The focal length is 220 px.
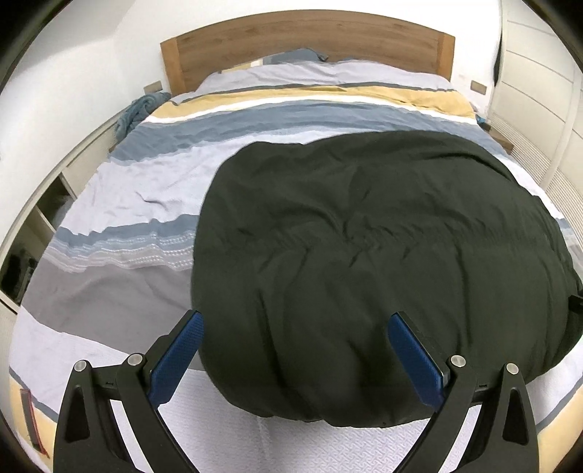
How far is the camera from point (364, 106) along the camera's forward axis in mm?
687

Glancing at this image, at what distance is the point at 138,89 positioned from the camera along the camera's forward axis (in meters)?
0.932

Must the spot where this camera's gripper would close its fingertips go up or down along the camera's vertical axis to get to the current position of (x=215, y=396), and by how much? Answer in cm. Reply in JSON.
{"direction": "down", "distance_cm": 13.3}

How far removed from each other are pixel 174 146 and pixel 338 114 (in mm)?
528

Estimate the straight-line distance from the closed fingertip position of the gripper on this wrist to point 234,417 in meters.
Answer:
0.171

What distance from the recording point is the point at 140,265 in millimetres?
314

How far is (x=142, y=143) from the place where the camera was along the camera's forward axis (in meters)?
0.613

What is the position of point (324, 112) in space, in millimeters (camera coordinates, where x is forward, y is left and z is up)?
(634, -95, 439)

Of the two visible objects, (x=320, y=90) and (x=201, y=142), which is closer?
(x=201, y=142)

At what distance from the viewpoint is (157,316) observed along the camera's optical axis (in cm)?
26.2

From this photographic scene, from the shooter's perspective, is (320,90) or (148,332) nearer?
(148,332)

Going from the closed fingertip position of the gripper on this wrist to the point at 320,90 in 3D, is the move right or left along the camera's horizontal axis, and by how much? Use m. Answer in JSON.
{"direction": "right", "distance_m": 0.108}

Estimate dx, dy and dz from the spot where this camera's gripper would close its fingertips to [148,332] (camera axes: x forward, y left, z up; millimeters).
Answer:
(115, 203, -82)

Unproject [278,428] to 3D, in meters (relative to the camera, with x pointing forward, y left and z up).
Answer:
(0.178, 0.018, -0.188)

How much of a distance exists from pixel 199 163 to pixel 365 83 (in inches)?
32.17

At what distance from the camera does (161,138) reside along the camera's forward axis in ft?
2.059

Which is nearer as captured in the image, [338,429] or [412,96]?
[338,429]

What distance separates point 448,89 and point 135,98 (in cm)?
188.4

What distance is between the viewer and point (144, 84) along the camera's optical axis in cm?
92.0

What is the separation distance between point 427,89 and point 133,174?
1251mm

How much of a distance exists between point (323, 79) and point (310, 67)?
0.110 meters

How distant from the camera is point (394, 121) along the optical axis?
605mm

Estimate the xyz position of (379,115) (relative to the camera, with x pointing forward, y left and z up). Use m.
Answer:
(0.634, -0.288, 0.451)

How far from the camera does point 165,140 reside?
2.005 ft

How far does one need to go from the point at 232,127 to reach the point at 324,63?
662 millimetres

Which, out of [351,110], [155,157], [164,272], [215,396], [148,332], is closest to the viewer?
[215,396]

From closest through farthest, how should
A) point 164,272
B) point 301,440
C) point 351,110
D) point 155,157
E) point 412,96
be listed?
point 301,440 → point 164,272 → point 155,157 → point 351,110 → point 412,96
